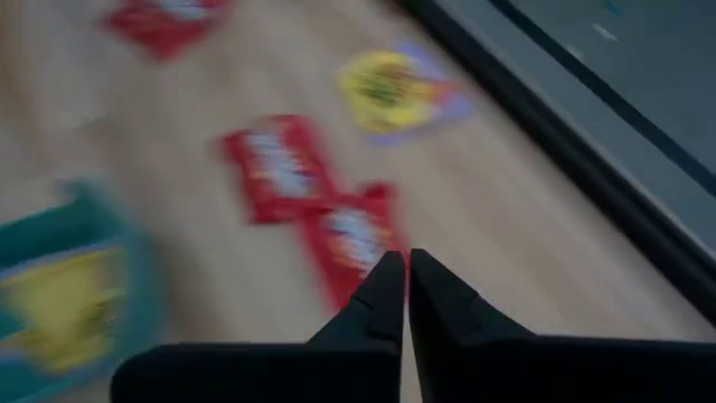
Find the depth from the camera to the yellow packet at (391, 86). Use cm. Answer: 27.7 centimeters
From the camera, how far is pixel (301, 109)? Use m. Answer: 0.280 meters
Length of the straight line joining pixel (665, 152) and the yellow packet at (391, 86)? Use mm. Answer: 1337 millimeters
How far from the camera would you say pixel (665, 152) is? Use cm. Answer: 118.4 centimeters
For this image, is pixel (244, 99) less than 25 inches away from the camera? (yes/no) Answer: yes
